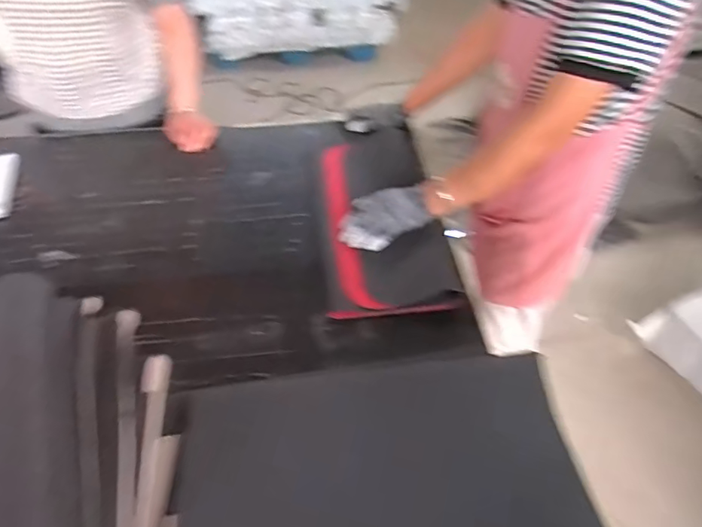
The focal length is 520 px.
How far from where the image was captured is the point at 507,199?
43.30 inches

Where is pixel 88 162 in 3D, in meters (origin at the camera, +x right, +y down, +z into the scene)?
(-0.599, -0.229, 1.177)

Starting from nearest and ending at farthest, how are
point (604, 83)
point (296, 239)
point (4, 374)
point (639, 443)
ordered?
point (4, 374) < point (604, 83) < point (296, 239) < point (639, 443)

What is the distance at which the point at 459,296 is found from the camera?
791mm

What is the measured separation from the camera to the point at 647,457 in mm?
1465

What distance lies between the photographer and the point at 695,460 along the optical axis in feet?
4.46

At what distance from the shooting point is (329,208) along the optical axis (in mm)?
966

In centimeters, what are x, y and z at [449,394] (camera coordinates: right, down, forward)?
(13.0, 17.3, 68.0)

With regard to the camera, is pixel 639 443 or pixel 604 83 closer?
pixel 604 83

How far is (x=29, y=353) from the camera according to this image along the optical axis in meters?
0.56

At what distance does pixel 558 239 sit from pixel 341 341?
57.2cm

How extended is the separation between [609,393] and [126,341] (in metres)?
1.51

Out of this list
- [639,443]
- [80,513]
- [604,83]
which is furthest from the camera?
[639,443]

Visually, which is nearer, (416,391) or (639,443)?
(416,391)

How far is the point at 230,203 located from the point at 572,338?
4.353 feet

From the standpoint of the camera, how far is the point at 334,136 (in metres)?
1.21

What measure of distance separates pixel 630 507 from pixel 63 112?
1.81 m

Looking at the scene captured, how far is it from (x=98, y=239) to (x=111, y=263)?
0.340 ft

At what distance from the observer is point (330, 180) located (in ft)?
3.47

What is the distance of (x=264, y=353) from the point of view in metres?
0.75

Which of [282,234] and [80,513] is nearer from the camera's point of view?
[80,513]

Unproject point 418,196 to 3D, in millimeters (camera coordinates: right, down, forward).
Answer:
(121, -120, 925)

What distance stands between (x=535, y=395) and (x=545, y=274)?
576 mm
